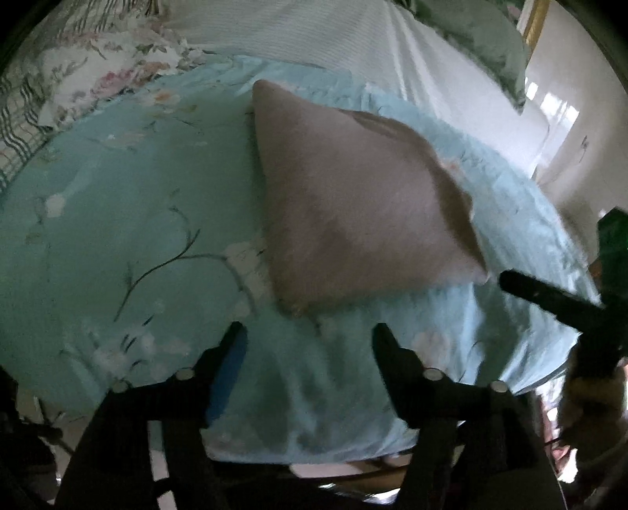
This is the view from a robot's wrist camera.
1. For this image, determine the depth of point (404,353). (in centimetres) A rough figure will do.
9cm
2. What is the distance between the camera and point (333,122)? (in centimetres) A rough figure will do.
22cm
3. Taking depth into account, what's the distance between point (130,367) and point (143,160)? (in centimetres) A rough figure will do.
20cm
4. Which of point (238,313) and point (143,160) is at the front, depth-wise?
point (238,313)
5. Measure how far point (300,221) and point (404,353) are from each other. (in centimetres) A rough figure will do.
10cm
